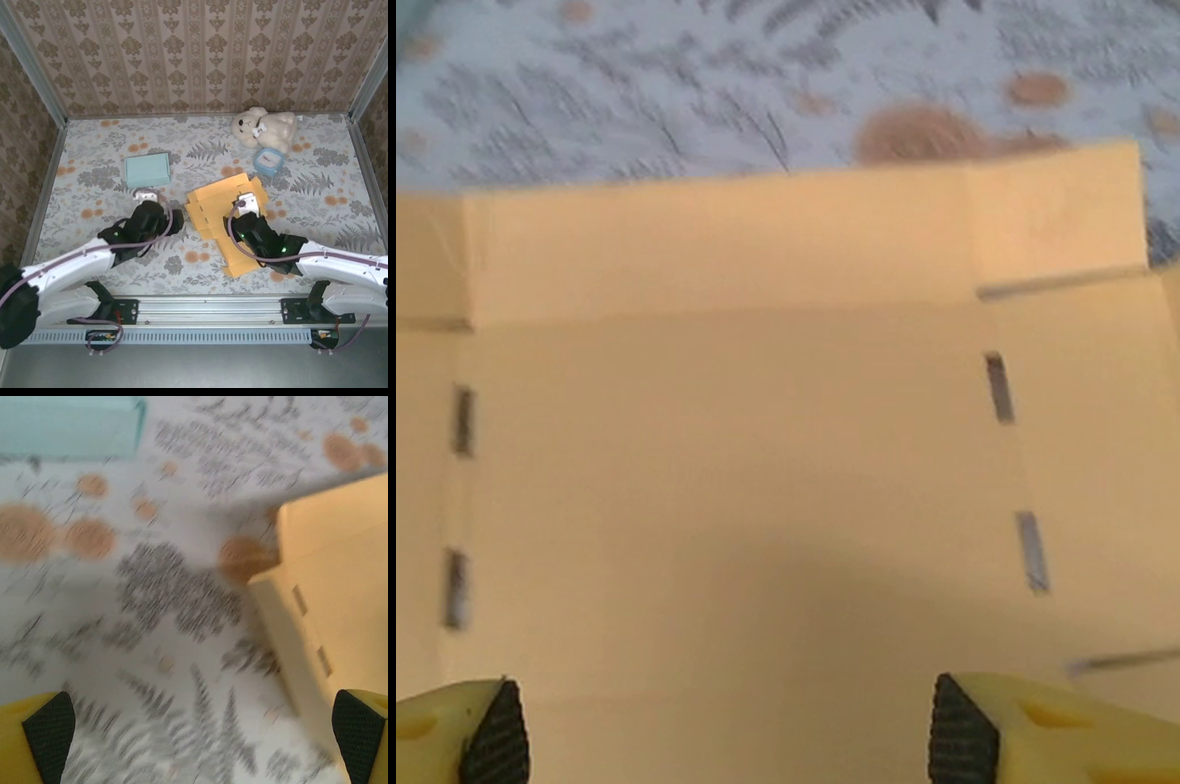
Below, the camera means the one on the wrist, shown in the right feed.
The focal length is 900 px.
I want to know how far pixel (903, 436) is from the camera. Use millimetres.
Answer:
252 mm
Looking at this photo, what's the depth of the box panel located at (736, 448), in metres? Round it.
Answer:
0.25 m
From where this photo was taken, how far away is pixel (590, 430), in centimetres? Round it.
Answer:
25 cm
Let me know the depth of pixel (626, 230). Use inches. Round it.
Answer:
10 in
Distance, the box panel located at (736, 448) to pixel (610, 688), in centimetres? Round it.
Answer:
7 cm
